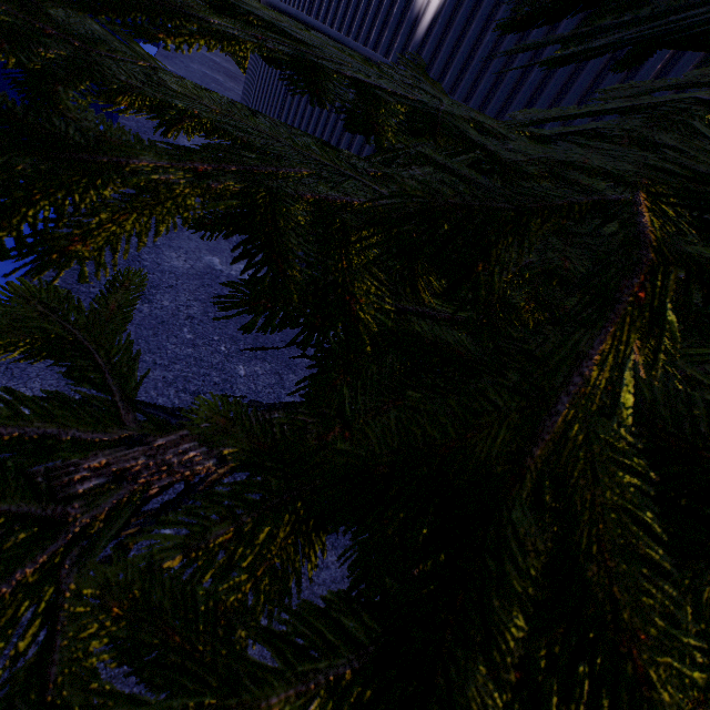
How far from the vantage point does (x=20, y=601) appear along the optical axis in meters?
0.51

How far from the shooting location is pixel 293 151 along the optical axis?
40.4 inches

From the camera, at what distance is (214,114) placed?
0.99 metres

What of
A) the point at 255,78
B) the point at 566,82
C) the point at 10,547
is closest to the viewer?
the point at 10,547

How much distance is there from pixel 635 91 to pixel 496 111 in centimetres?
141

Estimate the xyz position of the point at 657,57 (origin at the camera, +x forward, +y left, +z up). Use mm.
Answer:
(2666, -2270, 2237)

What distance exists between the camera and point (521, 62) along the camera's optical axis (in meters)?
3.09

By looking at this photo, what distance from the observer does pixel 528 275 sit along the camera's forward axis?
1016 millimetres

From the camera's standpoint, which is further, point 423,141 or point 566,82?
point 566,82

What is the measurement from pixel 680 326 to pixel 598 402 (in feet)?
2.36

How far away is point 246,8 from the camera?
1137 mm

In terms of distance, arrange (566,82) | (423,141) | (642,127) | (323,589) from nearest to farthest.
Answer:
(642,127) → (423,141) → (323,589) → (566,82)

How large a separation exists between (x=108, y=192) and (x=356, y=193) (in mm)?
603

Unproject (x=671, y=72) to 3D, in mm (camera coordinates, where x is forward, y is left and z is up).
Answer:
(2652, -2366, 2109)

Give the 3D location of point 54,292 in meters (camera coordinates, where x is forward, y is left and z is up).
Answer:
(0.86, 0.73, 0.15)

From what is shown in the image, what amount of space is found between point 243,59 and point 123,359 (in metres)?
20.3

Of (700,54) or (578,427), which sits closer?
(578,427)

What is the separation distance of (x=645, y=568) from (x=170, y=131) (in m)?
1.24

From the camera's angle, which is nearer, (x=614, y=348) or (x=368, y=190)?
(x=614, y=348)

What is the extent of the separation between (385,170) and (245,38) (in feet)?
1.69

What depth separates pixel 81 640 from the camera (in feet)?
1.63

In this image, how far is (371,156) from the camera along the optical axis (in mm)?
2111

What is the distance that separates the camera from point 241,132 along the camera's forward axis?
3.22 ft
